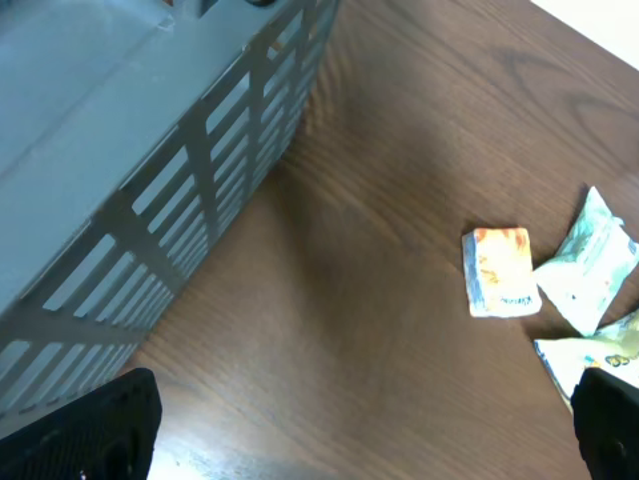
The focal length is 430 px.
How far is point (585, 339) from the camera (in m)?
0.381
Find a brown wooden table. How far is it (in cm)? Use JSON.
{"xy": [373, 332], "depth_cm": 35.3}
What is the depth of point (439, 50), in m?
0.450
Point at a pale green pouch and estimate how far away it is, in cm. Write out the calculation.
Pixel: (589, 260)
Edges: (557, 310), (620, 218)
Apparent size = sqrt((620 - 557)^2 + (310 - 218)^2) = 112 px
Real size: about 10.3 cm
Distance from the camera = focal length * real size / apparent size = 430 * 10.3 / 112 = 39.5 cm
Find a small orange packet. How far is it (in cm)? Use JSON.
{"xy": [501, 271], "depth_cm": 36.4}
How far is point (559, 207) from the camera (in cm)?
42.8
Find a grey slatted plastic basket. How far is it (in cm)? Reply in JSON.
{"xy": [133, 174], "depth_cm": 8.7}
